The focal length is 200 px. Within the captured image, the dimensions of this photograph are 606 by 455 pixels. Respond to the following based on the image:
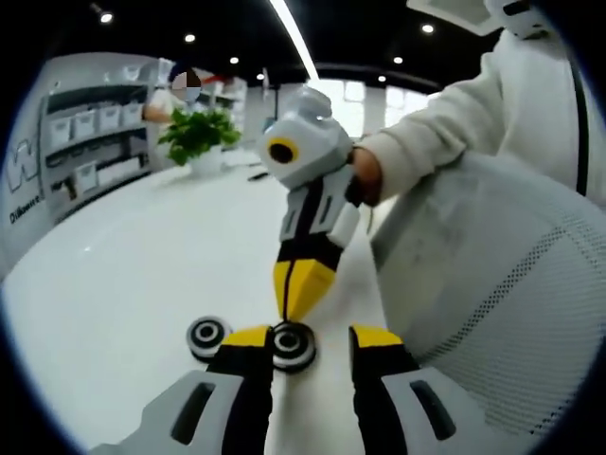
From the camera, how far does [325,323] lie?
0.180 m

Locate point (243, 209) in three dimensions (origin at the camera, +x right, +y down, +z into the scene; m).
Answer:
(-0.141, -0.054, 0.427)

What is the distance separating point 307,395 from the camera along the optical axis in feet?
0.379

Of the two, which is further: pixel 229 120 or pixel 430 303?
pixel 229 120

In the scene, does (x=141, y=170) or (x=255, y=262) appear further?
(x=141, y=170)

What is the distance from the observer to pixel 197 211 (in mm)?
415

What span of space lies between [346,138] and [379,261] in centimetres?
20.9

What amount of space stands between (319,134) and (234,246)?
0.214m

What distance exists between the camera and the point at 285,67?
3572mm

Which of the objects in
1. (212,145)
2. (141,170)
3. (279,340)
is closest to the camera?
(279,340)

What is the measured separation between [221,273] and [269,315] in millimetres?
93

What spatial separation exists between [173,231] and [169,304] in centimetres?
19.9

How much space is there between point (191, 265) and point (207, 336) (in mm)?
140

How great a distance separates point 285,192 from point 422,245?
0.390 meters

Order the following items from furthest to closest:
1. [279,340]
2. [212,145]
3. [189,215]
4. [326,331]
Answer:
1. [212,145]
2. [189,215]
3. [326,331]
4. [279,340]

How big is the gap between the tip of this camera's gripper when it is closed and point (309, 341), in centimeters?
3.8

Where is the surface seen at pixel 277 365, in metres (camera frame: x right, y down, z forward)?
(-0.022, 0.097, 0.125)

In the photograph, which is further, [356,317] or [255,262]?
[255,262]

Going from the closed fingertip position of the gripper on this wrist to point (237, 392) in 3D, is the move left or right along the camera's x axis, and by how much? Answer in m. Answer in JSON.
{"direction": "left", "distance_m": 0.027}

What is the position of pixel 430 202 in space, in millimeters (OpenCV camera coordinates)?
(171, -43, 241)

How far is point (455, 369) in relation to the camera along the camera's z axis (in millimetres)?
108

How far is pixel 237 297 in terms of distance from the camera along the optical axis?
20.4cm

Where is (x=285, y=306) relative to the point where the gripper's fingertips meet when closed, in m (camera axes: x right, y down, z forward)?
(-0.020, -0.003, 0.030)

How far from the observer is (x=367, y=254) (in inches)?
11.30

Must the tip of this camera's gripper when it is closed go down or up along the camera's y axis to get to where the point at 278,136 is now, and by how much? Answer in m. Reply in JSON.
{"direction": "up", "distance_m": 0.139}

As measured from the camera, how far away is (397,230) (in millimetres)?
292

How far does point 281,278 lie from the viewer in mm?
157
